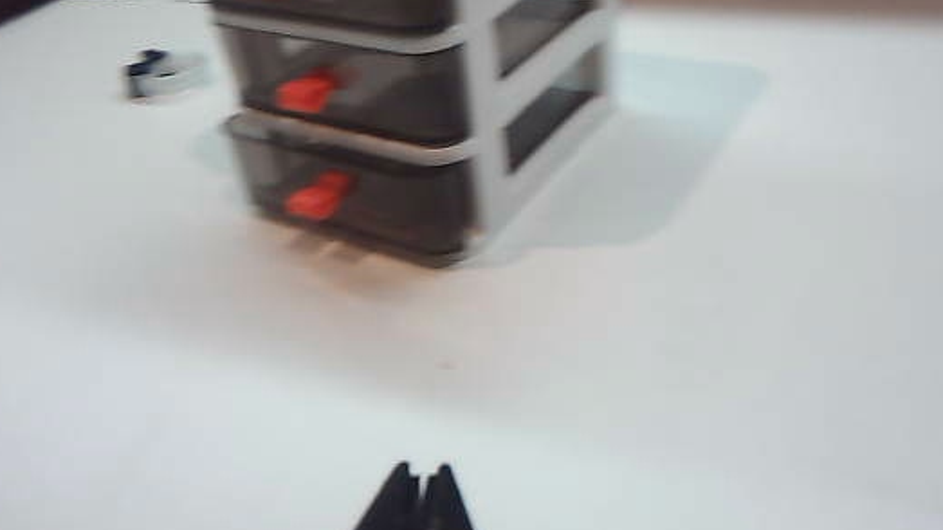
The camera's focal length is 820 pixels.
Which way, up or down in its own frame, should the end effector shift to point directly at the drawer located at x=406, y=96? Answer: Down.
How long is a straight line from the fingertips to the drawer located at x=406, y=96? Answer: 239 mm.
